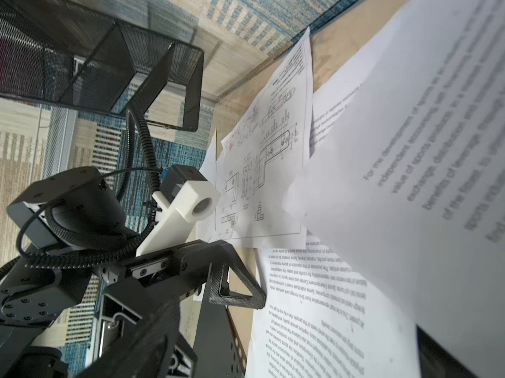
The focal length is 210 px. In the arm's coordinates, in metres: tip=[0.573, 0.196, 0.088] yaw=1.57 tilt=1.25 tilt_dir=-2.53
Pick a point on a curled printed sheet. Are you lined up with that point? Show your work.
Curled printed sheet: at (451, 164)
Spot straight below the gripper: (366, 302)
Gap right in the picture ≈ 0.061 m
Gap up in the picture ≈ 0.055 m
Picture right, in the arm's axes = (cos(yaw), sin(yaw)) = (cos(1.57), sin(1.57)) = (0.001, 1.000)
Picture up, in the arm's axes = (-sin(yaw), cos(yaw)) = (-1.000, 0.001)
Move = gap right × picture right + gap up × picture up = 0.061 × (0.001, 1.000) + 0.055 × (-1.000, 0.001) = (-0.055, 0.061) m
Target = tip + move = (0.573, 0.196) + (-0.055, 0.061) = (0.518, 0.257) m
Distance to move = √((-0.055)² + 0.061²) = 0.082 m
Lined up (within 0.02 m)? 0.082 ≥ 0.02, so no
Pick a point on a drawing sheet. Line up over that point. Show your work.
Drawing sheet: at (264, 170)
Spot straight below the gripper: (366, 302)
Gap right in the picture ≈ -0.122 m
Gap up in the picture ≈ 0.137 m
Picture right, in the arm's axes = (cos(yaw), sin(yaw)) = (cos(1.57), sin(1.57)) = (0.001, 1.000)
Picture up, in the arm's axes = (-sin(yaw), cos(yaw)) = (-1.000, 0.001)
Move = gap right × picture right + gap up × picture up = -0.122 × (0.001, 1.000) + 0.137 × (-1.000, 0.001) = (-0.137, -0.122) m
Target = tip + move = (0.573, 0.196) + (-0.137, -0.122) = (0.436, 0.074) m
Distance to move = √((-0.137)² + (-0.122)²) = 0.183 m
Lined up before the move (within 0.02 m)? 0.183 ≥ 0.02, so no
